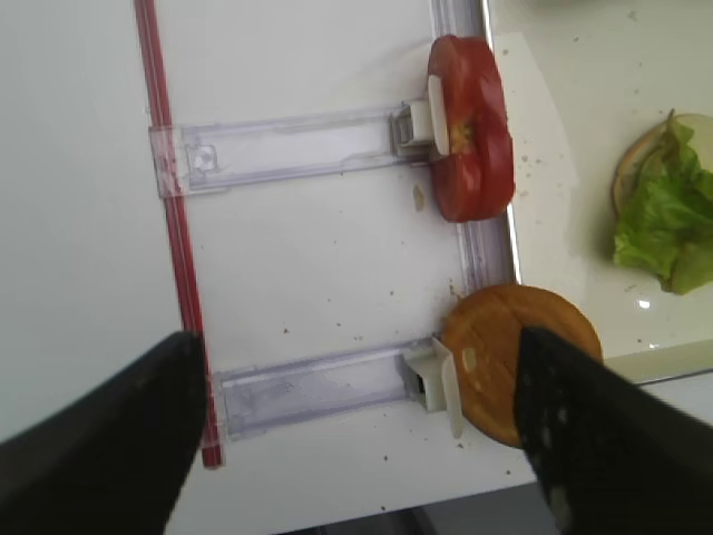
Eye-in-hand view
Question: Relative to the TCP, is the green lettuce leaf seen at (668,217) off to the right? Answer in JSON.
Answer: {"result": true}

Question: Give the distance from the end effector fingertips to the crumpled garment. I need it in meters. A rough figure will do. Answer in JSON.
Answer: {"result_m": null}

